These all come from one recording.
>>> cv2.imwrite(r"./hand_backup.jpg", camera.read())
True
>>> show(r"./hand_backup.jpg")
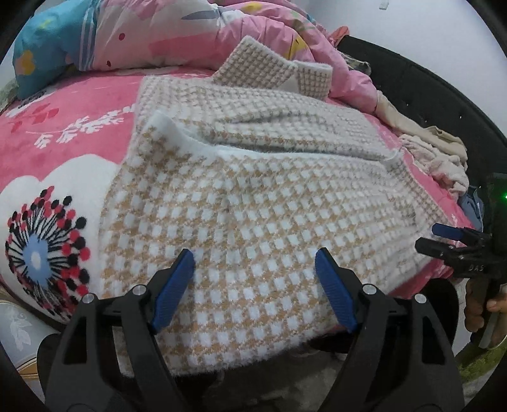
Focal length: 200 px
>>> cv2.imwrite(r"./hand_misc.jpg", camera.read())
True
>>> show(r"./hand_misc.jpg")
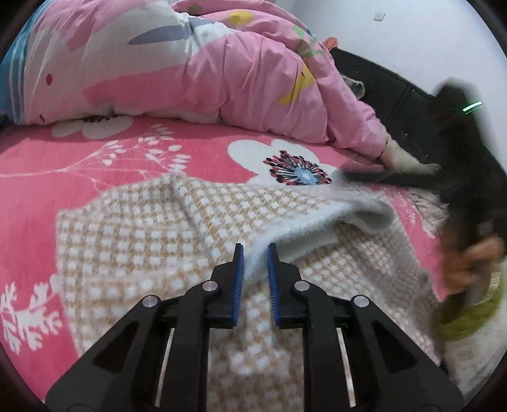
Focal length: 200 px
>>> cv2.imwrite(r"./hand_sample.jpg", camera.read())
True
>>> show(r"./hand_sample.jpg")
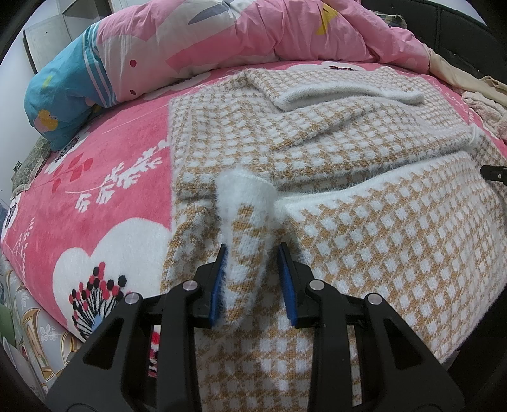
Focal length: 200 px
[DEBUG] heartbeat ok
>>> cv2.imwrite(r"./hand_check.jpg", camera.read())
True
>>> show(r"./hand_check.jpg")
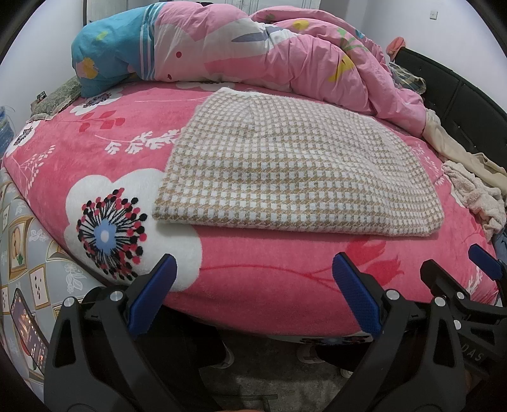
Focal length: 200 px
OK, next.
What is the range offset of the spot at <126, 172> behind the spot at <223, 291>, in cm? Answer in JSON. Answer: {"result_cm": 5.6}
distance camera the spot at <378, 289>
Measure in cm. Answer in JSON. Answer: {"result_cm": 6.7}
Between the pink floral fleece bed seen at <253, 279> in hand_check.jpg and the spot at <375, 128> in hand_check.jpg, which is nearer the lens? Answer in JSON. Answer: {"result": "pink floral fleece bed seen at <253, 279> in hand_check.jpg"}
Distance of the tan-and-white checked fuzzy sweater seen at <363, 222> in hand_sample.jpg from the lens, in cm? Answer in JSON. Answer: {"result_cm": 10.7}
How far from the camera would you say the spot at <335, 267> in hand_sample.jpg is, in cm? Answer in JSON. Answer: {"result_cm": 10.1}
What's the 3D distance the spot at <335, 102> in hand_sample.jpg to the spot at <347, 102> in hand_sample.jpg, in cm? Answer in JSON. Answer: {"result_cm": 1.0}
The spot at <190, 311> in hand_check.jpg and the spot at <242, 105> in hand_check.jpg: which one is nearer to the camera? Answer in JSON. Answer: {"result": "spot at <190, 311> in hand_check.jpg"}
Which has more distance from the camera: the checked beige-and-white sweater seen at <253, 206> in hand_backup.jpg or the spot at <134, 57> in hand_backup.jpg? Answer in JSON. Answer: {"result": "spot at <134, 57> in hand_backup.jpg"}
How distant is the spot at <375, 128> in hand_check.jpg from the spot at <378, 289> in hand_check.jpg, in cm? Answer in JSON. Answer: {"result_cm": 38.9}
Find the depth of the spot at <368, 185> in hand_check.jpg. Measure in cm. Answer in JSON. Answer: {"result_cm": 23.6}
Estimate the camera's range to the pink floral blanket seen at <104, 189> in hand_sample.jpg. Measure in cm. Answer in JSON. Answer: {"result_cm": 19.8}
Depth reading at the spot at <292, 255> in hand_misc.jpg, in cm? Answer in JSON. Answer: {"result_cm": 15.0}
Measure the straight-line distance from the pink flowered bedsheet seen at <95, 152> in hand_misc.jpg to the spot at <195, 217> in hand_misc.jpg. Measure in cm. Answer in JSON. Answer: {"result_cm": 21.2}
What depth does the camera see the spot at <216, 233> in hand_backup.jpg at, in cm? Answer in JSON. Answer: {"result_cm": 12.9}
